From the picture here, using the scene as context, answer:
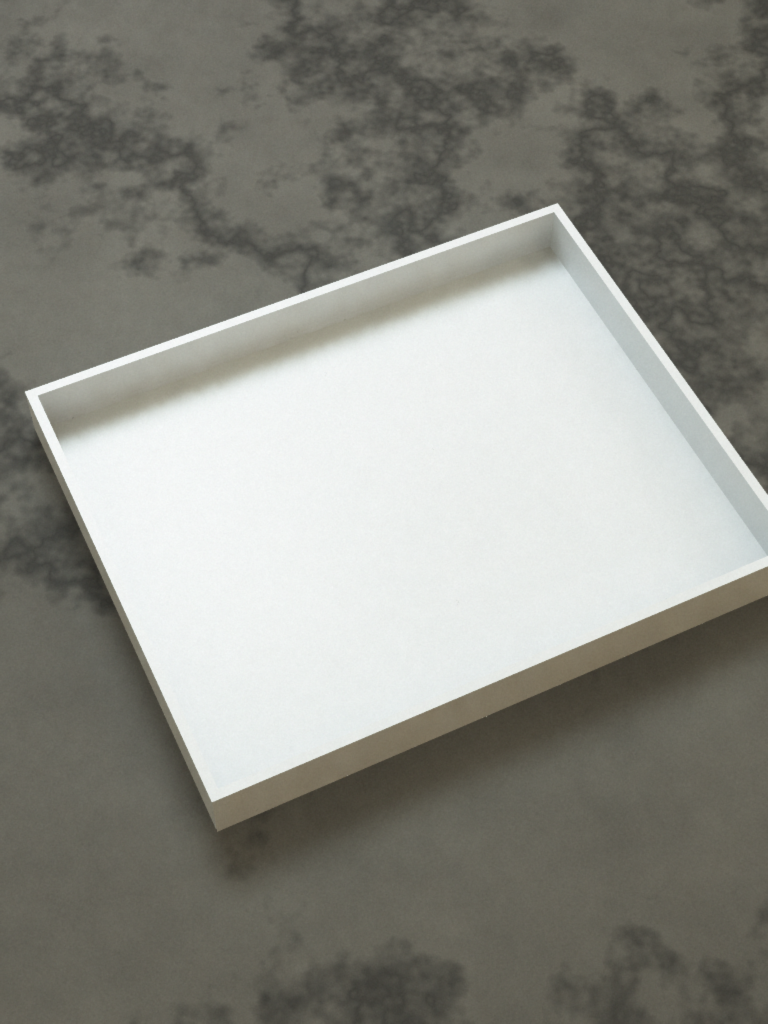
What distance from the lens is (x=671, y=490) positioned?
2.135 feet

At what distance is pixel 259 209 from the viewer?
28.82 inches

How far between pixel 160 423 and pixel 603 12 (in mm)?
299

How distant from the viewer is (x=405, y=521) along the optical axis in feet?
2.108

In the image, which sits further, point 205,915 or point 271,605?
point 271,605

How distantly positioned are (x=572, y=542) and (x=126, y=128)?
10.96 inches

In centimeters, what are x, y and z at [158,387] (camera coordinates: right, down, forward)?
(-8.7, -4.8, 67.6)

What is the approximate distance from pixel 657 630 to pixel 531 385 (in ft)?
0.389

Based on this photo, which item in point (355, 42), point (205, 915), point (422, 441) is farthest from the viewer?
point (355, 42)

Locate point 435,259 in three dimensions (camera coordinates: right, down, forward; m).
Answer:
(0.020, -0.099, 0.691)

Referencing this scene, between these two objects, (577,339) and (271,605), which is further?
(577,339)

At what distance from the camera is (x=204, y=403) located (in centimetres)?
67.2

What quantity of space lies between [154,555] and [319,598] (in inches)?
2.45

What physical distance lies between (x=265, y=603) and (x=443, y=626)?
0.063 m

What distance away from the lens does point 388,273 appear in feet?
2.245

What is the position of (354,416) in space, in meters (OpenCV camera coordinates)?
(-0.011, -0.036, 0.669)

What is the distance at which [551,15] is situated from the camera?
2.623 ft

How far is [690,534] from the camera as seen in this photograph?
2.100 feet

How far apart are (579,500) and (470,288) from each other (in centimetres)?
10.9

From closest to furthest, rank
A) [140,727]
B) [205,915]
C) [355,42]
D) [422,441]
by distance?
[205,915]
[140,727]
[422,441]
[355,42]

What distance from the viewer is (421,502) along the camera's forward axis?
647 mm

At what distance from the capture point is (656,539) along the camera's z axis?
2.095 feet
